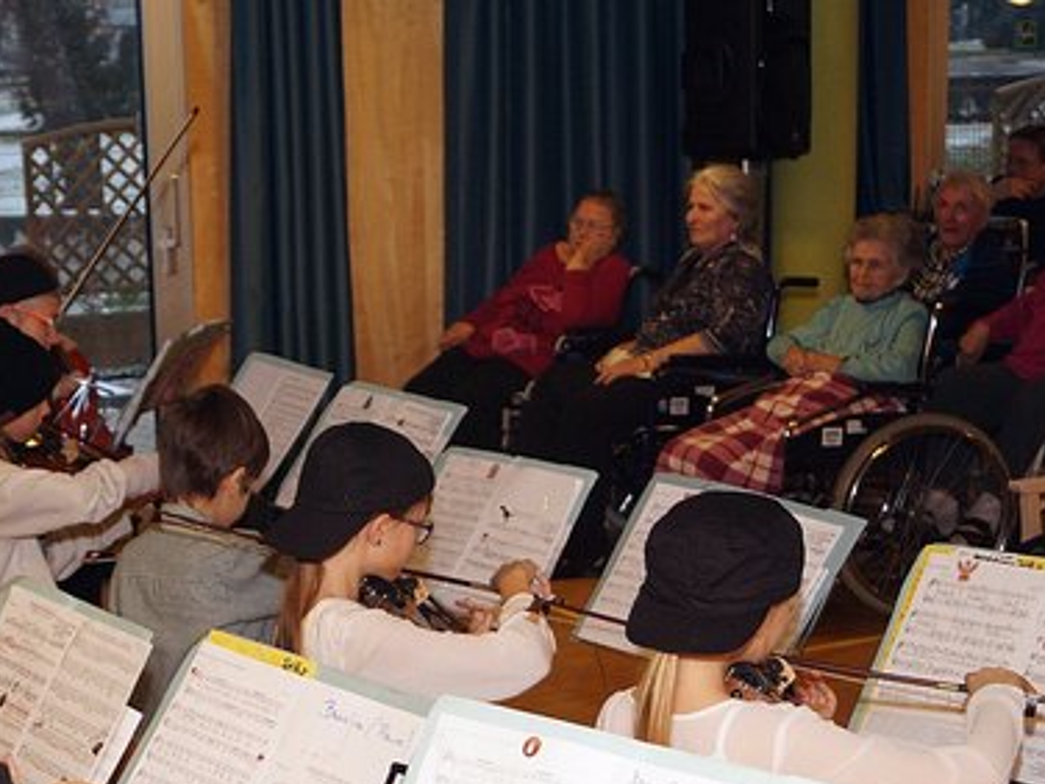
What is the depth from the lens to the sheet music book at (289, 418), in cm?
533.6
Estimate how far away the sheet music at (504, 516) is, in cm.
376.4
